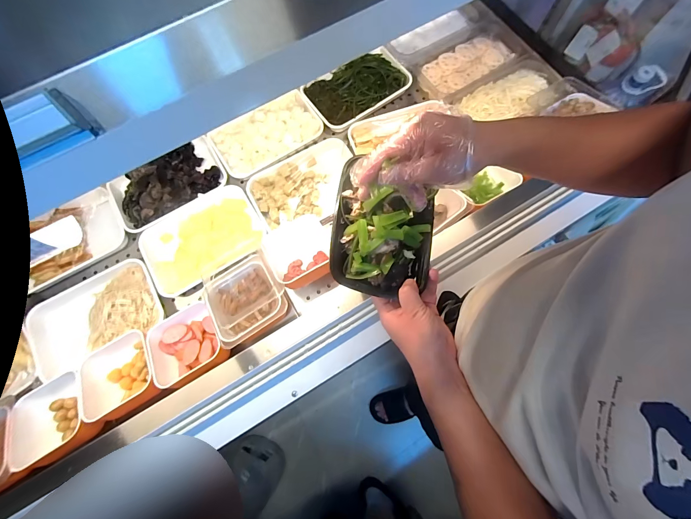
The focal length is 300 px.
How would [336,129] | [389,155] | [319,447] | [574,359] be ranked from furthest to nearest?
1. [319,447]
2. [336,129]
3. [389,155]
4. [574,359]

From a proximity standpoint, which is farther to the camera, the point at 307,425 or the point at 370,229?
the point at 307,425

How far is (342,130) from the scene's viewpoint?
85.9 centimetres

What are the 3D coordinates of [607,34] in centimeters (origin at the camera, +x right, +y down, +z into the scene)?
(115.0, -98.8, 132.0)

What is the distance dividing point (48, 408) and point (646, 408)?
104.9 cm

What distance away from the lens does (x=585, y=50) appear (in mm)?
1389

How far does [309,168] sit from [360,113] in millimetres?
216

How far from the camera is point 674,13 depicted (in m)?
0.978

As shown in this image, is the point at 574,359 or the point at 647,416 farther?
the point at 574,359

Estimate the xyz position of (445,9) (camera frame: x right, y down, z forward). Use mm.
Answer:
(91, -228, 274)

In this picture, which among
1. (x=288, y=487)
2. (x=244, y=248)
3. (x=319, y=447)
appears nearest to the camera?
(x=244, y=248)

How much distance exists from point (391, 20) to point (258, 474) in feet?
4.392

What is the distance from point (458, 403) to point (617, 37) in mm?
1806

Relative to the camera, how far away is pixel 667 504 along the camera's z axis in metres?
0.162

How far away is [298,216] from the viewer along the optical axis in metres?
0.767

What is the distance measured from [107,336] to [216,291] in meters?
0.318

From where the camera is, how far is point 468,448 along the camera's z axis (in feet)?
1.049

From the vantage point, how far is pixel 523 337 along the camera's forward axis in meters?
0.304

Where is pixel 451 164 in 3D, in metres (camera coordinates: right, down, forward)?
(0.109, -0.098, 0.309)

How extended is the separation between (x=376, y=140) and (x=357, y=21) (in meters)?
0.573

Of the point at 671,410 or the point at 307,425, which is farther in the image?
the point at 307,425

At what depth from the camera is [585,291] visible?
250 mm

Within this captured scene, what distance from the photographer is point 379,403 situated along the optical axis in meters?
1.300
